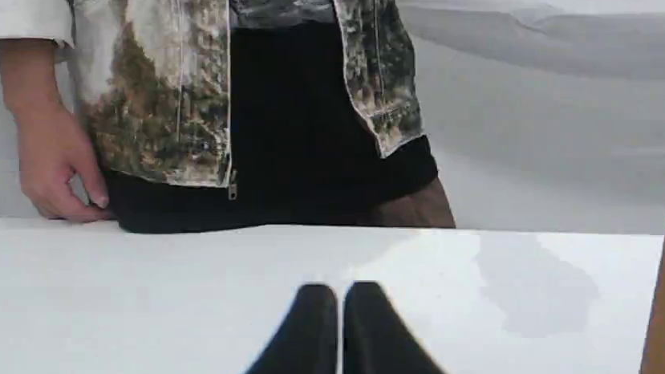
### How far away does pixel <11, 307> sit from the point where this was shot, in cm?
It's 55.9 cm away.

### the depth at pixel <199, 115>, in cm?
59.6 cm or so.

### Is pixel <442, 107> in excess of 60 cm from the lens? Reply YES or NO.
YES

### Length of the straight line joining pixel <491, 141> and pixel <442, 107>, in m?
I get 0.087 m.

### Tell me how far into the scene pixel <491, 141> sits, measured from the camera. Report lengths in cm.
104.4 cm from the camera.

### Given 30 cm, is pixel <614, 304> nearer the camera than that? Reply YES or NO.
NO

